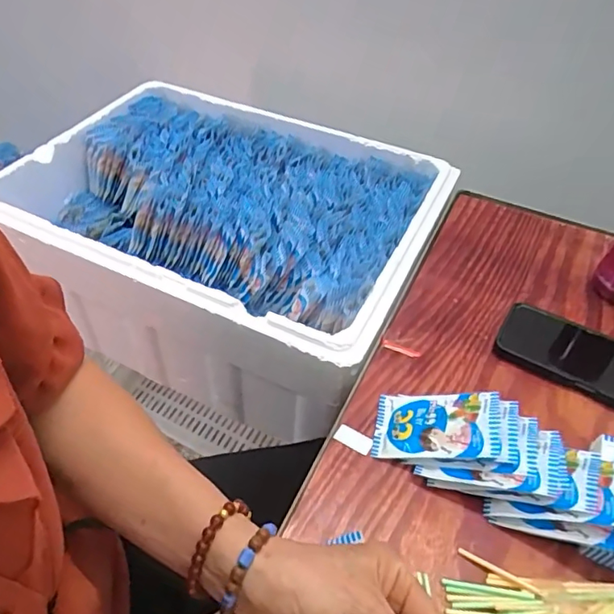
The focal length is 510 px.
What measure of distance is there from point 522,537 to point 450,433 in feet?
0.301

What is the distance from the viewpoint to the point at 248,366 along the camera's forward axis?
1.930 ft

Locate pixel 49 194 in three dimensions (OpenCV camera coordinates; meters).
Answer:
(-0.403, -0.176, 0.775)

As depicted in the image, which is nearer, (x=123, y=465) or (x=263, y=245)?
(x=123, y=465)

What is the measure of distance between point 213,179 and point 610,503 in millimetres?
615

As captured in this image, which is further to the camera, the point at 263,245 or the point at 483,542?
the point at 263,245

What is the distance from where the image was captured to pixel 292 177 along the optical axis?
779 millimetres

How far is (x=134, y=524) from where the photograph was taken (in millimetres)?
323

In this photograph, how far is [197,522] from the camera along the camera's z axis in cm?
30.4

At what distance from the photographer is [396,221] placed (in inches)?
27.07

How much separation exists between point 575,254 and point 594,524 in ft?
1.263

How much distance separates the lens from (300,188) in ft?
2.499

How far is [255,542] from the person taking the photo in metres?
0.292

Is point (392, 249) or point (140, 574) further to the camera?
point (392, 249)

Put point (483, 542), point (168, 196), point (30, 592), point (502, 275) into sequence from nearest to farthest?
1. point (30, 592)
2. point (483, 542)
3. point (502, 275)
4. point (168, 196)

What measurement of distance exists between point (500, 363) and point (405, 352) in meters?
0.094

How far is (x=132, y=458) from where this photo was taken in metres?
0.333

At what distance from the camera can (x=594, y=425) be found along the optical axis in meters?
0.493

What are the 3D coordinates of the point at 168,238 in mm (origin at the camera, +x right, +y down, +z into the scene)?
(-201, -100, 724)

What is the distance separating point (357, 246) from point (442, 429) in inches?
11.51

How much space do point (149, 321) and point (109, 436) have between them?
29.9cm

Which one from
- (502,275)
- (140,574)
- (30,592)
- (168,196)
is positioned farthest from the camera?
(168,196)

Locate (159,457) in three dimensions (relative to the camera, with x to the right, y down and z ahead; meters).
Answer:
(-0.098, 0.099, 0.333)
